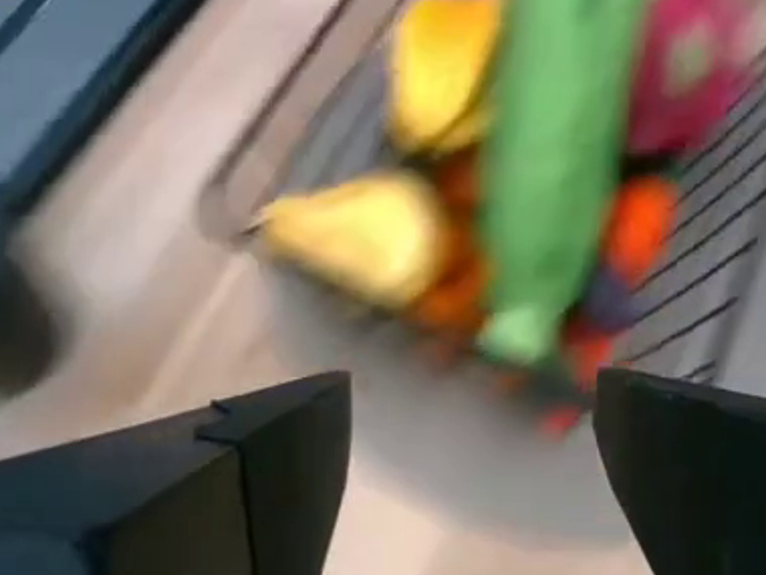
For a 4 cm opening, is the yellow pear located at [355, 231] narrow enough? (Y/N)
N
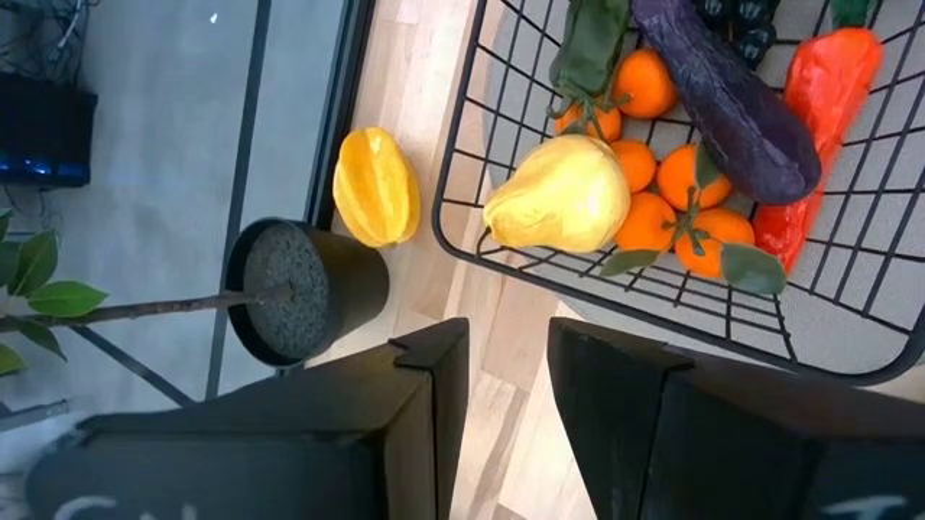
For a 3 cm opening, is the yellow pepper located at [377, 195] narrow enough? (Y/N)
N
